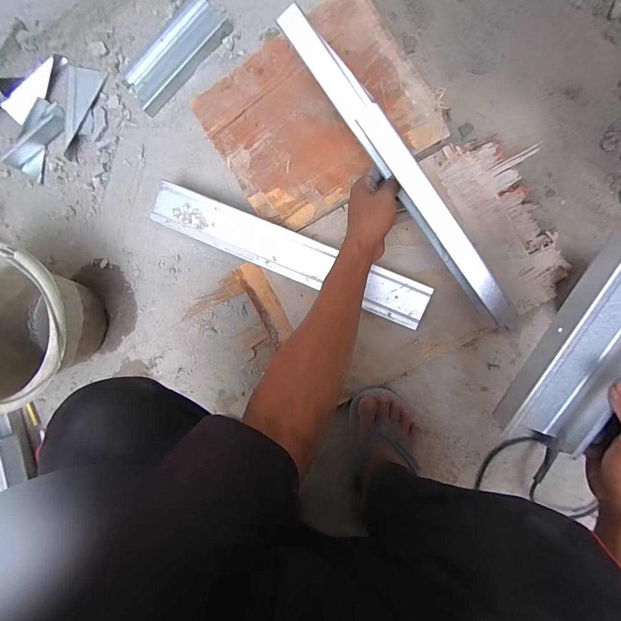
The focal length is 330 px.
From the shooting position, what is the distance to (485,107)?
0.553 m

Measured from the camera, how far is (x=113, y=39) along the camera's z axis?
64.3 centimetres

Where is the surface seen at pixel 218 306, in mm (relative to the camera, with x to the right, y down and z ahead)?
(-175, -7, 635)

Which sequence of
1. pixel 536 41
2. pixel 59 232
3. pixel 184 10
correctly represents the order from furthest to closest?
1. pixel 59 232
2. pixel 184 10
3. pixel 536 41

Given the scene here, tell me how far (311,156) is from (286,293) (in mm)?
241

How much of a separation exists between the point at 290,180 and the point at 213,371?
381mm

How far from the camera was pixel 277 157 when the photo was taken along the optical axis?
0.590 metres

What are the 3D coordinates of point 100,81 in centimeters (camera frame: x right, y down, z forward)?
(-40.8, -44.6, 65.1)

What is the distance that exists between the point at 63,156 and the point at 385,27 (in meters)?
0.647

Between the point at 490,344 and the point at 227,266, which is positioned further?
the point at 227,266

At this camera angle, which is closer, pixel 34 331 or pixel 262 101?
pixel 262 101

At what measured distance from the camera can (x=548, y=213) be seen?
0.549m

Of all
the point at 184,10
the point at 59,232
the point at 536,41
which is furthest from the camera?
the point at 59,232

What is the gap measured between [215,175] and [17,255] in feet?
1.092

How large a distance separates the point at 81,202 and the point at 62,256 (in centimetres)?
11.6

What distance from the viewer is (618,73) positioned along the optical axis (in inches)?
20.59

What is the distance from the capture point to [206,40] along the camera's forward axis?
61.2 centimetres

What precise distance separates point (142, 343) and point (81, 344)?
0.328 feet

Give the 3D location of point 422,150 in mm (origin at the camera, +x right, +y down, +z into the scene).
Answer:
(187, -267, 560)

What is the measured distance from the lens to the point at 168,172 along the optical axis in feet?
2.081

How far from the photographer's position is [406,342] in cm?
57.4

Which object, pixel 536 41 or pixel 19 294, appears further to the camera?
pixel 19 294

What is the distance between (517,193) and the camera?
0.541 meters
